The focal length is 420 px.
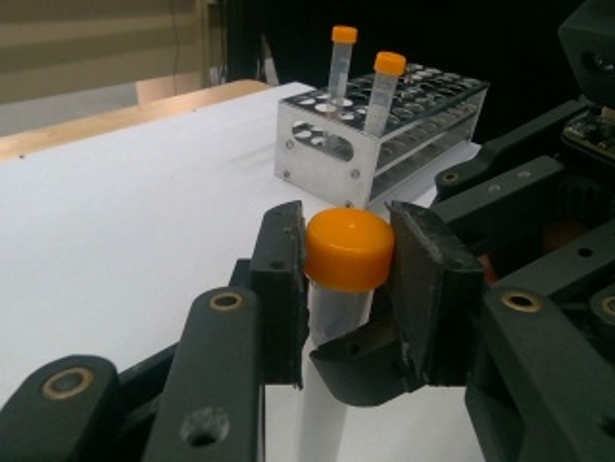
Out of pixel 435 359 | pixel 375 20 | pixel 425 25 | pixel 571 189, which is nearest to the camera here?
pixel 435 359

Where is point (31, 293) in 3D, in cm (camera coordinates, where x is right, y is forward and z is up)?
(-16.9, 25.3, -3.8)

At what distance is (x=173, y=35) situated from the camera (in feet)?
5.29

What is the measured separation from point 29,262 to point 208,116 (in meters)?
0.29

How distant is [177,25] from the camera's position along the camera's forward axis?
160.4 centimetres

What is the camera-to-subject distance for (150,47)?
1.57m

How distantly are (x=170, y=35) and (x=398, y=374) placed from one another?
1777mm

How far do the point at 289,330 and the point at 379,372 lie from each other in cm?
4.0

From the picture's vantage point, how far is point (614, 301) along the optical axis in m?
0.10

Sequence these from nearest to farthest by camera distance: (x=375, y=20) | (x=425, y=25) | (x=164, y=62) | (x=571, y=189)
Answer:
(x=571, y=189) < (x=425, y=25) < (x=375, y=20) < (x=164, y=62)

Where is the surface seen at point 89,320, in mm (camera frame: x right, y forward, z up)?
(-127, 241, -52)

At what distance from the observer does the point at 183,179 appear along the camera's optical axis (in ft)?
1.24

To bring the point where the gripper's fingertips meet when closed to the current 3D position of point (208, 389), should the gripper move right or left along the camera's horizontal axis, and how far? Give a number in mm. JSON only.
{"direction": "left", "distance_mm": 21}

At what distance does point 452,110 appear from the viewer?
16.45 inches

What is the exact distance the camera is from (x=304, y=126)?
371 mm

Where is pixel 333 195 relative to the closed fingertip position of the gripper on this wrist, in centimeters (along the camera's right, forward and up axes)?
(1.4, 25.1, 3.8)

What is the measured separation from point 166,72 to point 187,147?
1.41 meters

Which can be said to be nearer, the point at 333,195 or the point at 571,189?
the point at 571,189

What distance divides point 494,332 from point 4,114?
2399 mm

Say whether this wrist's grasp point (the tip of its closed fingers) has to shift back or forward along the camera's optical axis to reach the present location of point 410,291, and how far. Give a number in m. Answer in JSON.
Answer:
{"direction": "back", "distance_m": 0.026}

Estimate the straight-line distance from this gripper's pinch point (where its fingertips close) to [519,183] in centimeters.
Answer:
6.5

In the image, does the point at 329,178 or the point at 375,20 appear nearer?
the point at 329,178

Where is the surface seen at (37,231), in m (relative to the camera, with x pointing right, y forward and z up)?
(-0.197, 0.301, -0.001)

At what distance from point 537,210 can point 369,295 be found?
0.07 meters

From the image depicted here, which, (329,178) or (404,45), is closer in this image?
(329,178)

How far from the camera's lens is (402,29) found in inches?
43.59

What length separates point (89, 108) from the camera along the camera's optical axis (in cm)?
214.5
